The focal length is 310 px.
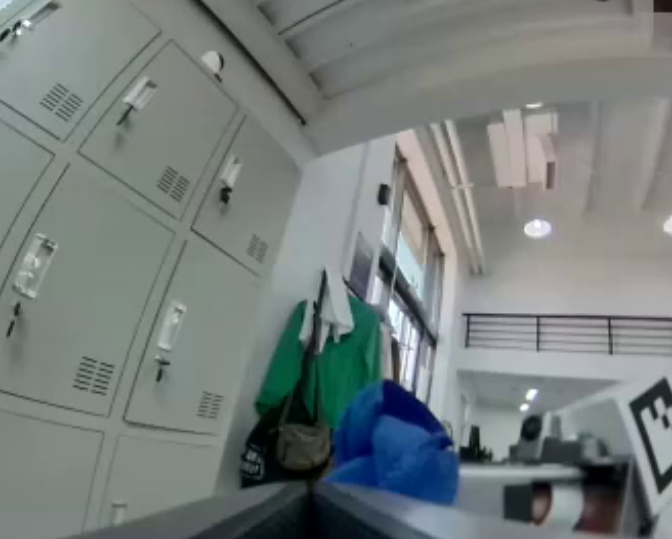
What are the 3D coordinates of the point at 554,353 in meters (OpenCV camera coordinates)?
(4.157, 1.412, 5.162)

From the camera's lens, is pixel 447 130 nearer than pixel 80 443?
No

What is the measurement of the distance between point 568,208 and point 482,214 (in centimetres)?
151.4

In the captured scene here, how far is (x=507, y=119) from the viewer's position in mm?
4096

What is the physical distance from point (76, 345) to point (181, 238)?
1.061 feet

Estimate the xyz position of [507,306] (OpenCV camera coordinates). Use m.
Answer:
(3.379, 0.629, 5.784)

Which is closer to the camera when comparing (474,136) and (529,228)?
(474,136)

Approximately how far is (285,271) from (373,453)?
1.576 metres

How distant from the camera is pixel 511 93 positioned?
1.399 m

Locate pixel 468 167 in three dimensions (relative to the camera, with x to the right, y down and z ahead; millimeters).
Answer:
(2096, -1661, 4838)

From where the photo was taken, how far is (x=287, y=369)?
1348 millimetres

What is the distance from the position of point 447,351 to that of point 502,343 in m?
1.308

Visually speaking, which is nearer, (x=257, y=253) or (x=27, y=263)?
(x=27, y=263)

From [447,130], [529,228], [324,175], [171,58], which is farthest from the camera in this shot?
[529,228]

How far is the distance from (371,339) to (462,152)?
4002 mm

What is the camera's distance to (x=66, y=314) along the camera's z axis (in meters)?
0.425

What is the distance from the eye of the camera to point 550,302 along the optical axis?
5396 mm

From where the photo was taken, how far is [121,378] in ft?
1.616

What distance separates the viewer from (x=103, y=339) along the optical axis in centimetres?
47.7

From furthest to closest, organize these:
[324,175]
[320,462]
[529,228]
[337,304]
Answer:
[529,228]
[324,175]
[337,304]
[320,462]

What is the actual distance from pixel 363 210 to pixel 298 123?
93.1 centimetres

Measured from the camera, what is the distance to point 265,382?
1.352 meters

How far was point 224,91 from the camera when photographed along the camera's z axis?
811 millimetres
